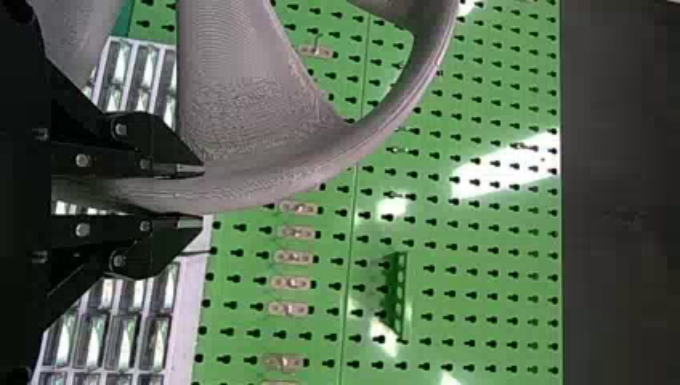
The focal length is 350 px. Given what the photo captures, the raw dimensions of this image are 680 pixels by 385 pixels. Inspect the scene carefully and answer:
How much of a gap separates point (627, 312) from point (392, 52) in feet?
2.911

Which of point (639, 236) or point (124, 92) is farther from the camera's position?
point (639, 236)

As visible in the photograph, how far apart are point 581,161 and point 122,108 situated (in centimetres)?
105.1

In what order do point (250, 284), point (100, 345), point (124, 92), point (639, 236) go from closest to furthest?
point (100, 345)
point (124, 92)
point (250, 284)
point (639, 236)

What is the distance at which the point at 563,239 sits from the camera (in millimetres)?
877

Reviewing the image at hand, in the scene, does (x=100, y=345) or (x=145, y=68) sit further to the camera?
(x=145, y=68)

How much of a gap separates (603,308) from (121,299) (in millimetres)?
1064

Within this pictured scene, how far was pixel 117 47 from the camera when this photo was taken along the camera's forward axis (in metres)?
0.550

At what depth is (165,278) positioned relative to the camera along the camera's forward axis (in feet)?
1.669

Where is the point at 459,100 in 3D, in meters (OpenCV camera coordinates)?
(0.274, -0.223, 0.805)

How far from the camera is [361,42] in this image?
78.5 cm

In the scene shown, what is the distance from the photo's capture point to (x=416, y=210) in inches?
29.56

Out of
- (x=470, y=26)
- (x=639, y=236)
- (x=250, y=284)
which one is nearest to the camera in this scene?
(x=250, y=284)

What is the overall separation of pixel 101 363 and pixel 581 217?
1.061 metres

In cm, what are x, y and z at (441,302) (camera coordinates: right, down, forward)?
(21.2, 22.6, 73.2)

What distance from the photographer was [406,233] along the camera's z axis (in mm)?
740

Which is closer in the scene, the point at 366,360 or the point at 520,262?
the point at 366,360

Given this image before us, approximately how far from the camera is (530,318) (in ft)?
2.485

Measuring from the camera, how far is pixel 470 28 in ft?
2.744

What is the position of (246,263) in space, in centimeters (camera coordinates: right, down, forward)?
(-18.7, 13.4, 68.0)

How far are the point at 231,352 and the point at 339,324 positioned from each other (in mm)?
211

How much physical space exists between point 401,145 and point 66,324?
66.0 centimetres

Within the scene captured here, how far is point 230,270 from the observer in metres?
0.673
